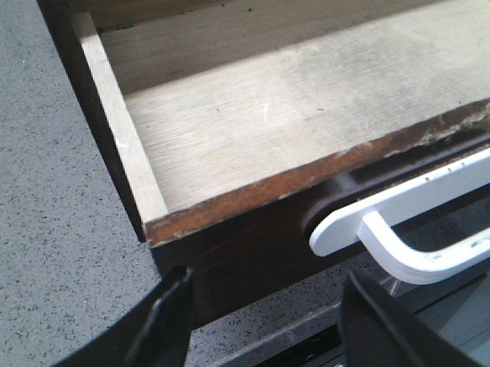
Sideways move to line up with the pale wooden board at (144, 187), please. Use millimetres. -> left 45 mm
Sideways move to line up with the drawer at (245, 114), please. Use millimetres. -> left 12 mm
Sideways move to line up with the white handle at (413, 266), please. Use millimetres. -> right 52 mm
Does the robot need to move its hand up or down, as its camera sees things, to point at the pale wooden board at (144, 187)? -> up
